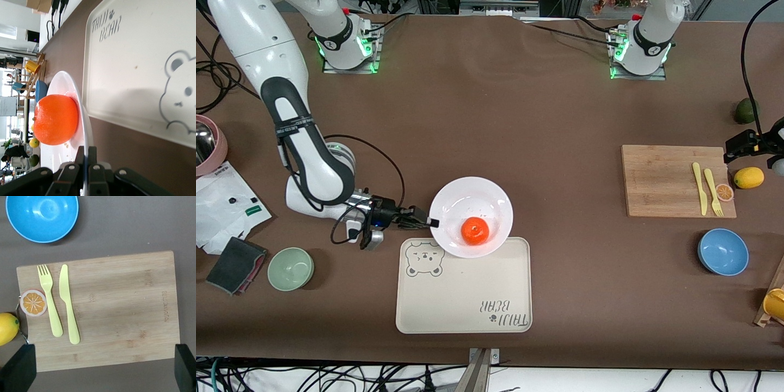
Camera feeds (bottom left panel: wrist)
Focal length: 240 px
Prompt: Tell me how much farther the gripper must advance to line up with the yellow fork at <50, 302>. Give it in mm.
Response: approx. 324 millimetres

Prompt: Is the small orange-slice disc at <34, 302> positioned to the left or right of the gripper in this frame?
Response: left

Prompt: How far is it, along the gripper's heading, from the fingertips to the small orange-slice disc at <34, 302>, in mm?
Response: approx. 325 millimetres

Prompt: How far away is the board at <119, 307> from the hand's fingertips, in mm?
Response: approx. 340 millimetres

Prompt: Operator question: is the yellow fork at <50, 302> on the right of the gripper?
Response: no

